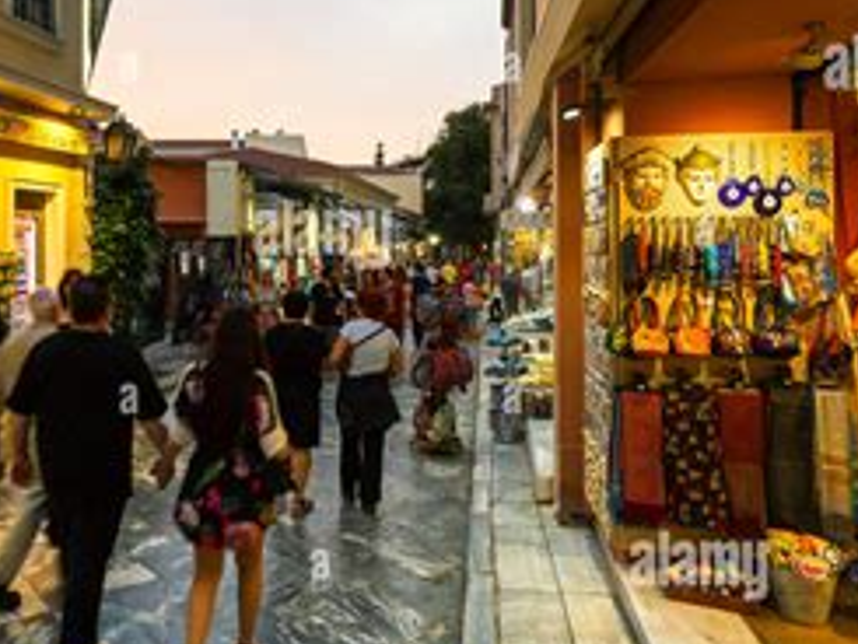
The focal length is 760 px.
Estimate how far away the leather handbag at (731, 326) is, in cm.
445.7
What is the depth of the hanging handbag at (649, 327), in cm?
457.0
